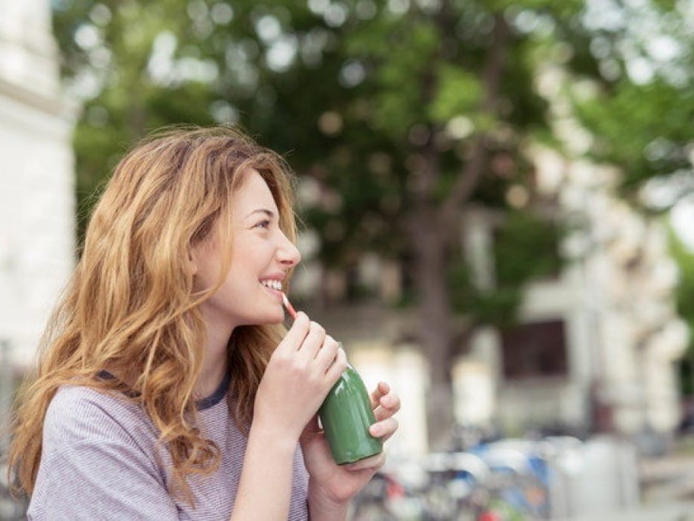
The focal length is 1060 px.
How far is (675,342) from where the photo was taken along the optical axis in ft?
186

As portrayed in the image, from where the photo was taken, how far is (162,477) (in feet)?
4.75

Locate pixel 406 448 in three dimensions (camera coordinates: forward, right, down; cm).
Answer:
(1552, 87, 274)

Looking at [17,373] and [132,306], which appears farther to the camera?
[17,373]

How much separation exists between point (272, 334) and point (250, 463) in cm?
41

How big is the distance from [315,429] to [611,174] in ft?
57.2

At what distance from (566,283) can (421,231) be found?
10.5 m

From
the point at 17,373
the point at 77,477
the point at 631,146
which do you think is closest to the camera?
the point at 77,477

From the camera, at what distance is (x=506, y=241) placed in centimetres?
2647

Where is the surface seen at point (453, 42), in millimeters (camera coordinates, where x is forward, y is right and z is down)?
(22036, 2216, -4519)

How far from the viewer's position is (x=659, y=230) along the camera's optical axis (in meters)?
54.0

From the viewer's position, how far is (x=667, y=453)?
26.7 m

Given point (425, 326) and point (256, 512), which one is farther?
point (425, 326)

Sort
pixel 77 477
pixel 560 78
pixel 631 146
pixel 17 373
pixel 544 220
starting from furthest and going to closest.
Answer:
1. pixel 544 220
2. pixel 560 78
3. pixel 631 146
4. pixel 17 373
5. pixel 77 477

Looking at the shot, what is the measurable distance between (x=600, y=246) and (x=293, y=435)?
25.2 m

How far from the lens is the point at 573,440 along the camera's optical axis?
14.5 m

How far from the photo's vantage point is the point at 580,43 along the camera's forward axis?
18849 millimetres

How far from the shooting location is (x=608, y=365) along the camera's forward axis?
36359 mm

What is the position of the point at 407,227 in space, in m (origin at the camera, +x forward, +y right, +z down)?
(24.22, 1.38, -0.75)

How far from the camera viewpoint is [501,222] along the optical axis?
90.9 feet

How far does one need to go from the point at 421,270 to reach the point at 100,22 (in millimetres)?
8471

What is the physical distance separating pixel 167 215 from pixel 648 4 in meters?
13.6

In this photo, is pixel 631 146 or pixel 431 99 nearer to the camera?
pixel 631 146
